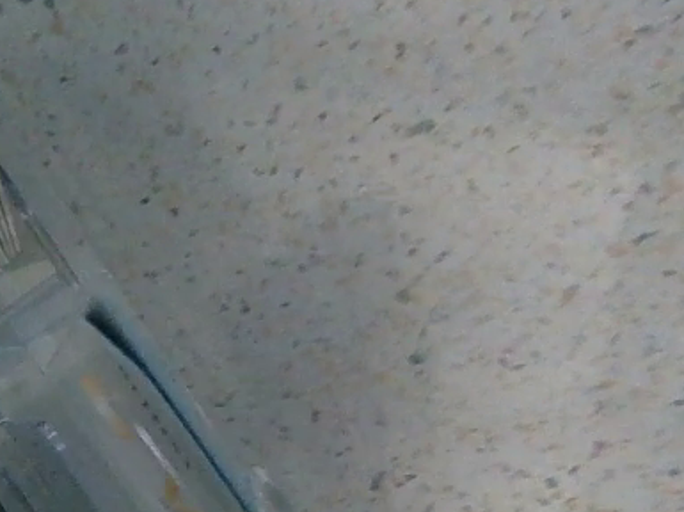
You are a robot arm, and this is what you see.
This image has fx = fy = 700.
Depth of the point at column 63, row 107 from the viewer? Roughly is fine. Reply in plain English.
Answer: It's roughly 19cm from the lens.
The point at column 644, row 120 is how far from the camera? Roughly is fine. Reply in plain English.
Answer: The point at column 644, row 120 sits about 19cm away.
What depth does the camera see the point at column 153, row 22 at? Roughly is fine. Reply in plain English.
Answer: 19cm.
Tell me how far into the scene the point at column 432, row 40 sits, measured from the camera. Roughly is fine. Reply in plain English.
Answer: Roughly 19cm.
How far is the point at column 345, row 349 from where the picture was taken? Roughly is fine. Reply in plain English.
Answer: I'd say 19cm.
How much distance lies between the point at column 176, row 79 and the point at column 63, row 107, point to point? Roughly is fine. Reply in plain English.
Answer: Close to 3cm.
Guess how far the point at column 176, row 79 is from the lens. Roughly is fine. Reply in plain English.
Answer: That's 19cm.
